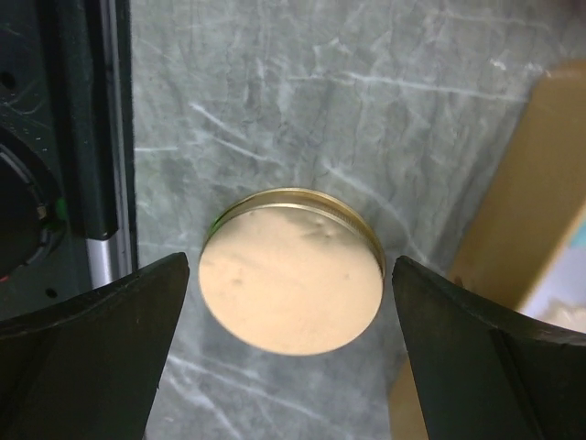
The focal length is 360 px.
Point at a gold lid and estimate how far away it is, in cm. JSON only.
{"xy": [291, 302], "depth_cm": 16.3}
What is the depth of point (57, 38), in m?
0.129
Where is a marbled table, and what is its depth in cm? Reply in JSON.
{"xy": [320, 110], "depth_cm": 13.3}
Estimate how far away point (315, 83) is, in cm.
12.9
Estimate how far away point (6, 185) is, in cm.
13.4
